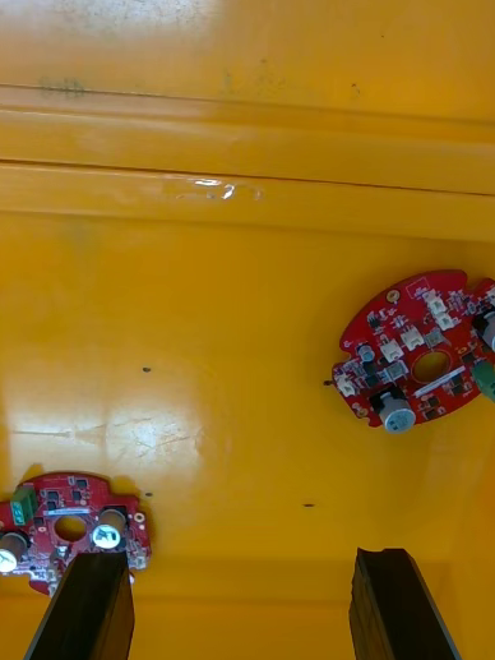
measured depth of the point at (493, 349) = 0.230 m
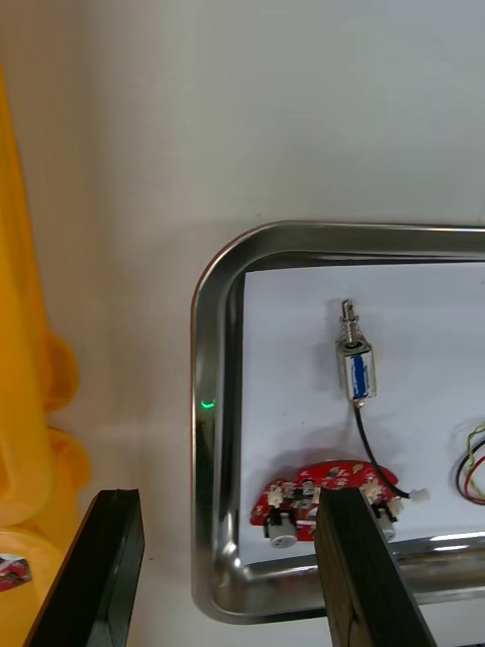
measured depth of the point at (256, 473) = 0.237 m
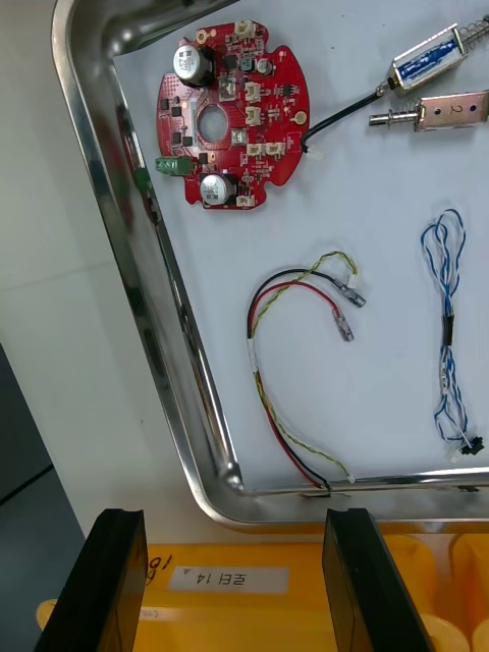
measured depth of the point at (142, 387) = 0.302 m
